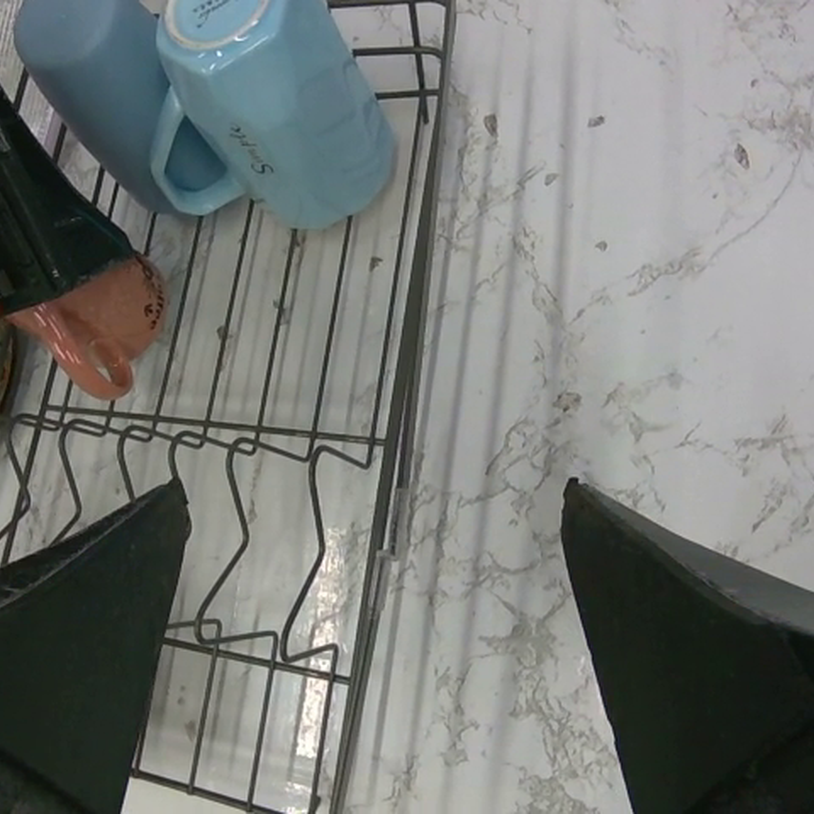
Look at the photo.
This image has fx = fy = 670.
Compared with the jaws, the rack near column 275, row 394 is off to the left.
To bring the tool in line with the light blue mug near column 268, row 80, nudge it left.
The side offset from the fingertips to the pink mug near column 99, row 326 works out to 0.133m to the left.
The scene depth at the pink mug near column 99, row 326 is 0.321m.
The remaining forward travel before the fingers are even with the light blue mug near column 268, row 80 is 0.184m.
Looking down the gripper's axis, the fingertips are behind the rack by 0.159m.
